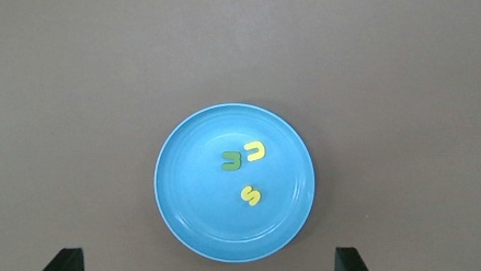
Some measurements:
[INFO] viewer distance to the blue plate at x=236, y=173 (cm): 54
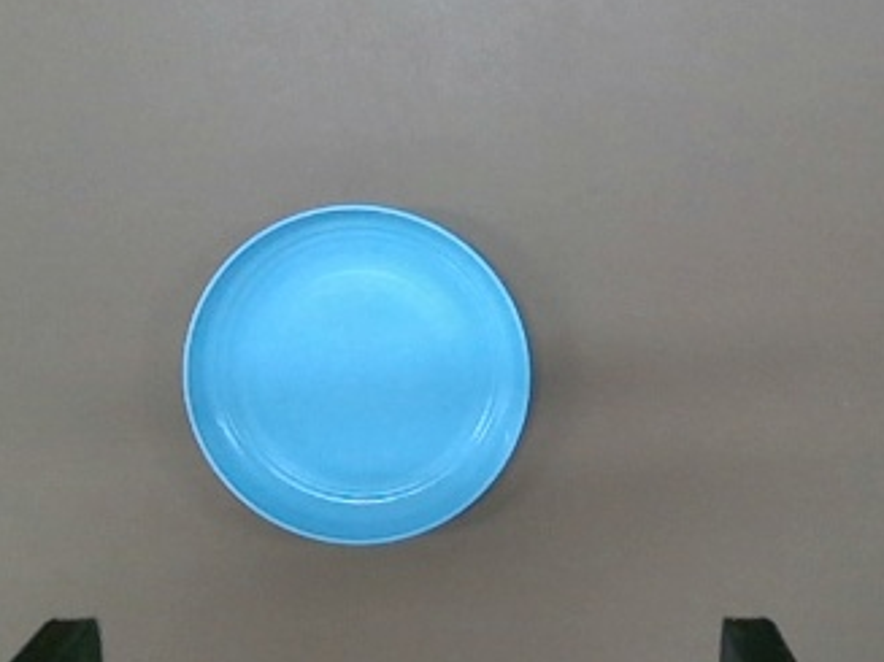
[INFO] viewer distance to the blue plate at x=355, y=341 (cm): 62
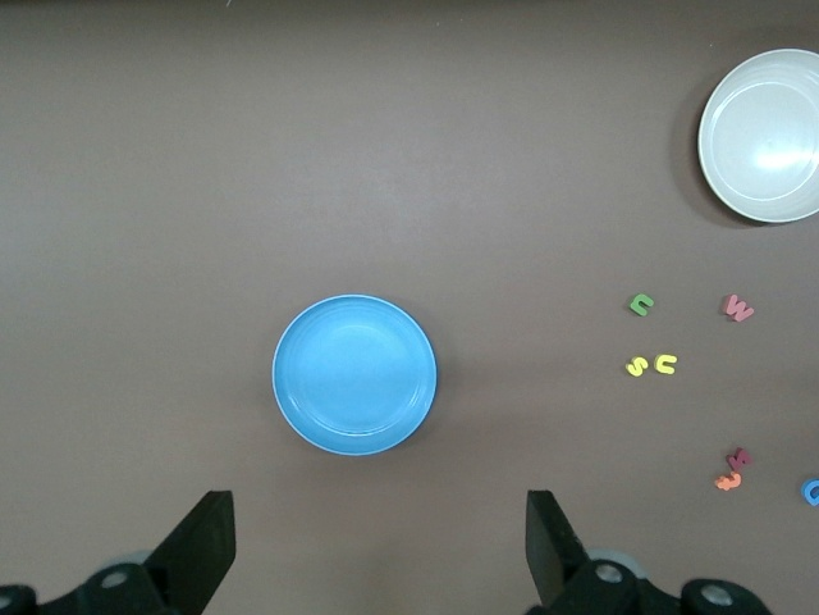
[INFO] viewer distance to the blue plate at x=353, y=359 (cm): 62
